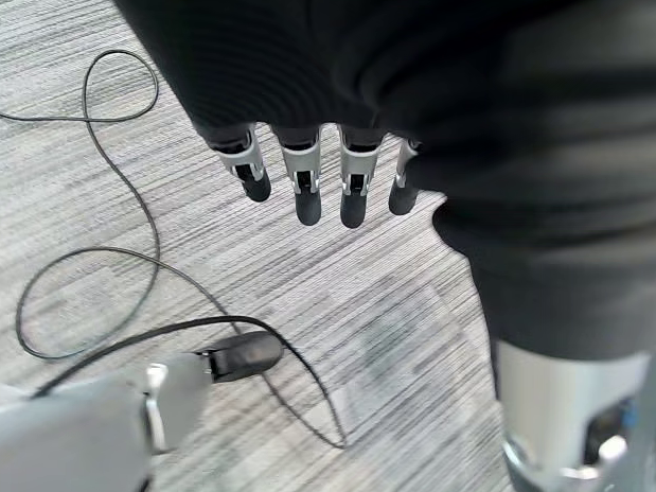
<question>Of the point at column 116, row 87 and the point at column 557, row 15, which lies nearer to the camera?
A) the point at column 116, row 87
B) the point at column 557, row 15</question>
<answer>B</answer>
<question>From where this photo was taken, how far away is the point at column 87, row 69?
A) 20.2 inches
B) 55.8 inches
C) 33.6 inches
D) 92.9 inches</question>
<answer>A</answer>
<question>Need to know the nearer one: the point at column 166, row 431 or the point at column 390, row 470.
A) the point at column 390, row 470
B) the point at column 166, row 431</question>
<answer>B</answer>
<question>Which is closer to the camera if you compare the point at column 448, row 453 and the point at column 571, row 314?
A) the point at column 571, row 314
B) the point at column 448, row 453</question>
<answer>A</answer>
